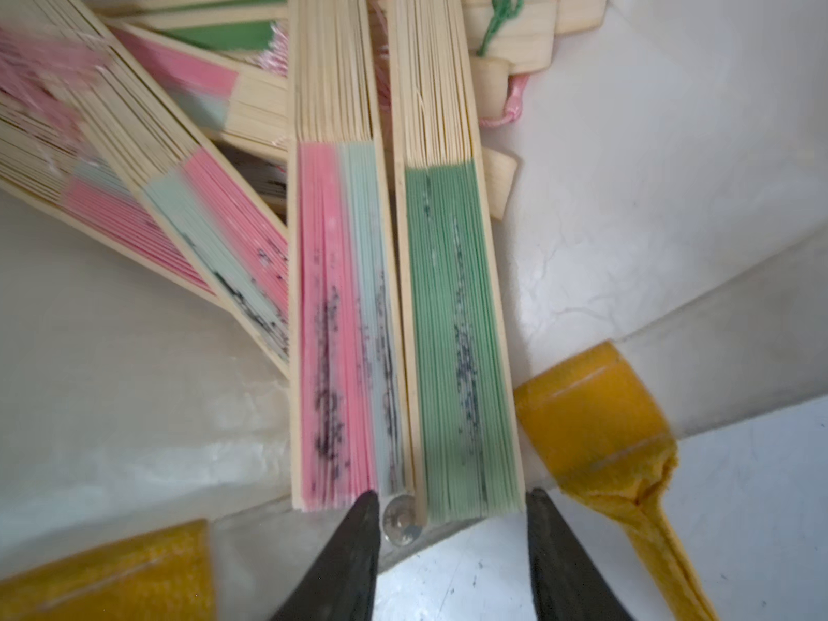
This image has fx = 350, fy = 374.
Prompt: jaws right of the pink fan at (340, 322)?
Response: yes

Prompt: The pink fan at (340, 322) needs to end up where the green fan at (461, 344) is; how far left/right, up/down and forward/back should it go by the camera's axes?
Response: right 37 mm, down 7 mm, forward 4 mm

